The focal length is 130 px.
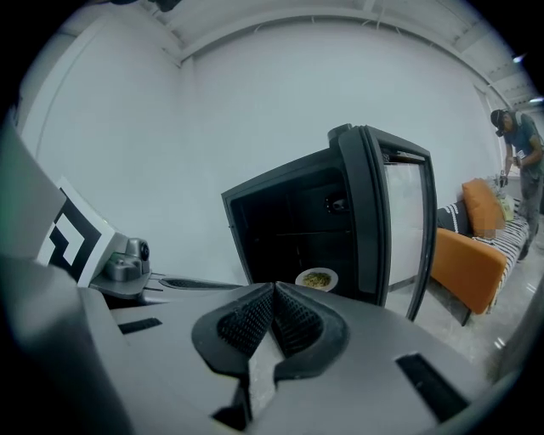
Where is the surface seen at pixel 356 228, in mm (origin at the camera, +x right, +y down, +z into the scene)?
(118, 15, 167)

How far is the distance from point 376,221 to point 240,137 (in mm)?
899

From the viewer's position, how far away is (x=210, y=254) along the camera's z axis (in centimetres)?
98.5

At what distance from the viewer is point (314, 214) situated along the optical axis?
56.8 centimetres

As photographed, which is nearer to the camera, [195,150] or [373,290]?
[373,290]

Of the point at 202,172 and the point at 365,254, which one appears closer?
the point at 365,254

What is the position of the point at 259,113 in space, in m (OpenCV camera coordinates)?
(-0.094, -0.669, 0.683)

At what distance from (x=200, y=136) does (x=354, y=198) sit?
1.212m

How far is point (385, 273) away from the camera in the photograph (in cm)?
13.8

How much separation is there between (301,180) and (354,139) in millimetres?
130

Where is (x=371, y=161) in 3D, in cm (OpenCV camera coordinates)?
(11.4, -6.7, 12.1)

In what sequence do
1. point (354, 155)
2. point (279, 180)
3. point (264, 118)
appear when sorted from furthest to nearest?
point (264, 118) > point (279, 180) > point (354, 155)

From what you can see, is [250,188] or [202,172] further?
[202,172]

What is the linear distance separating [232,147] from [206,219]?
595mm

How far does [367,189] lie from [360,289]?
0.164m

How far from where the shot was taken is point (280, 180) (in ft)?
0.881

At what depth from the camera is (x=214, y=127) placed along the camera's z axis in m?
0.816

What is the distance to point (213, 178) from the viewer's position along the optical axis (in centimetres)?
89.9

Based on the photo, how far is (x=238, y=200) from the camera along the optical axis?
0.392m

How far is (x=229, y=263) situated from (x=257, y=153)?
2.780ft

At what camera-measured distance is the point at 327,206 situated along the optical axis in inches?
10.72

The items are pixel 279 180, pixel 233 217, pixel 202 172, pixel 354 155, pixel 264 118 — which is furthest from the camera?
pixel 202 172

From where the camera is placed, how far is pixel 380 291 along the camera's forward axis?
0.146m
